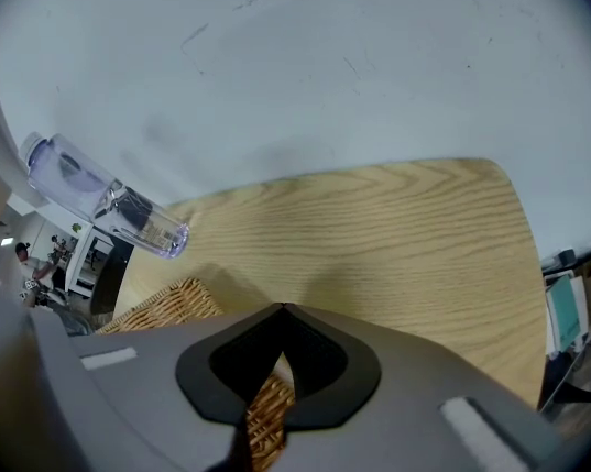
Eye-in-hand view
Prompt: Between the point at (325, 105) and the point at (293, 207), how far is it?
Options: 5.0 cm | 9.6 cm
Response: 9.6 cm

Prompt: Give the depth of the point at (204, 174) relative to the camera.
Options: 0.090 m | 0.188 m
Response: 0.188 m

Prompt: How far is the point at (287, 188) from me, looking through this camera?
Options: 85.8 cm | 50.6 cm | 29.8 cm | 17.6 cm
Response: 17.6 cm

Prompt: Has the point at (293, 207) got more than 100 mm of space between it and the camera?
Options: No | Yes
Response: Yes

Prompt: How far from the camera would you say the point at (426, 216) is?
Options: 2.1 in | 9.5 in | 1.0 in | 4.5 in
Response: 4.5 in

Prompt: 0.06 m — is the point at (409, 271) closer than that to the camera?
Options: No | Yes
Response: No

